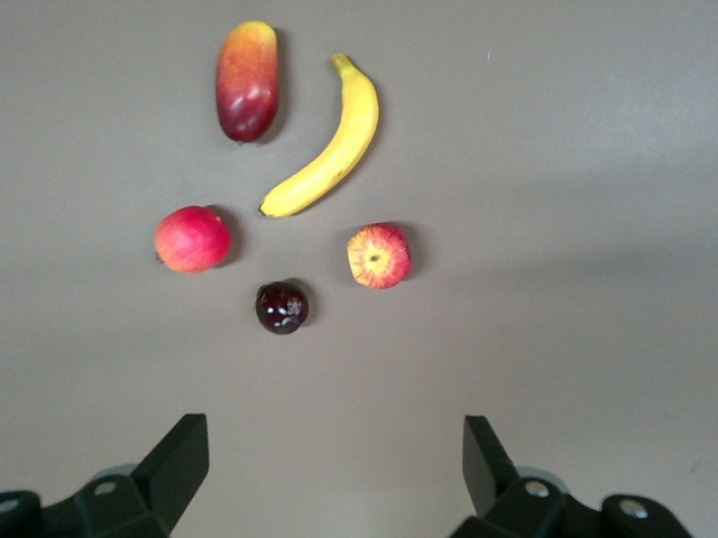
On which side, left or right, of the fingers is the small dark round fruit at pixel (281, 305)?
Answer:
Left.
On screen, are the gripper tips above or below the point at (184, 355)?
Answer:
Below.
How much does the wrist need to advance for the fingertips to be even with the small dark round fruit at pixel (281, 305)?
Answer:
12.6 inches.
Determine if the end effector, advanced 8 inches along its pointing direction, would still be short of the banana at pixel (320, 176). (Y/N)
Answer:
Y.
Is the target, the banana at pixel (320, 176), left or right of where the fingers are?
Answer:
Left.
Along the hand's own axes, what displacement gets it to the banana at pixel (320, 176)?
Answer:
1.4 inches left, 5.5 inches up and 12.2 inches forward.
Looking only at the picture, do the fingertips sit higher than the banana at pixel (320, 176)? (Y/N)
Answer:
N.
